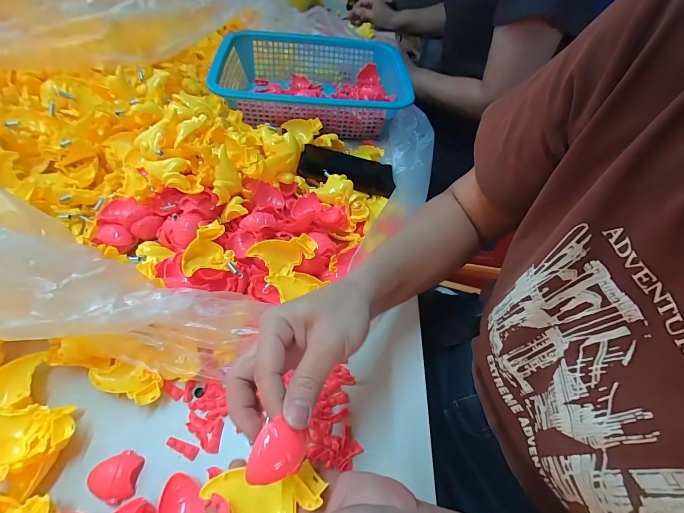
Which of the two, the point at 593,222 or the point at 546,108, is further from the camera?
the point at 546,108

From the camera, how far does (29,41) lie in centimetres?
51.9

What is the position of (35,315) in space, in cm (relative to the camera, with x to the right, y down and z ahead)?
(-26.3, 5.1, 28.1)

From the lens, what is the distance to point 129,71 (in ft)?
1.877

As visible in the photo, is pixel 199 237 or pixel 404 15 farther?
pixel 404 15

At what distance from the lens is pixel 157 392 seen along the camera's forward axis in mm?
327

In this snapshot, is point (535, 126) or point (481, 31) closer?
point (535, 126)

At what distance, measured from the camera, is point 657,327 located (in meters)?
0.197

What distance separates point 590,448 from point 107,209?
563 mm

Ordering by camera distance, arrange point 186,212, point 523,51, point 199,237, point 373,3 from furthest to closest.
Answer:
point 373,3, point 523,51, point 186,212, point 199,237

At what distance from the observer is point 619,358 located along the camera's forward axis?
21.7 cm

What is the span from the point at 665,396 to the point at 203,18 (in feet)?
2.776

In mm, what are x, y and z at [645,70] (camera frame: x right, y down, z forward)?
(169, -104, 182)

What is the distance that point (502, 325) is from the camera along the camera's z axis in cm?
28.8

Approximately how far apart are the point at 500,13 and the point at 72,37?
0.726 m

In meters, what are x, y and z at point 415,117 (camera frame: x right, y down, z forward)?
(0.133, -0.252, 0.590)

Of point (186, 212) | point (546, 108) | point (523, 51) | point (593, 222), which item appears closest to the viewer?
point (593, 222)

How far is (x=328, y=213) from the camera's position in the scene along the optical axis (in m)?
0.460

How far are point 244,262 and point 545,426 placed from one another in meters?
0.340

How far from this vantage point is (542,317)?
10.11 inches

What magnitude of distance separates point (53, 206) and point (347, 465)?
48.0 cm

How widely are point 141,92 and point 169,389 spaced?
20.03 inches

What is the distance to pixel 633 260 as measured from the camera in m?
0.202
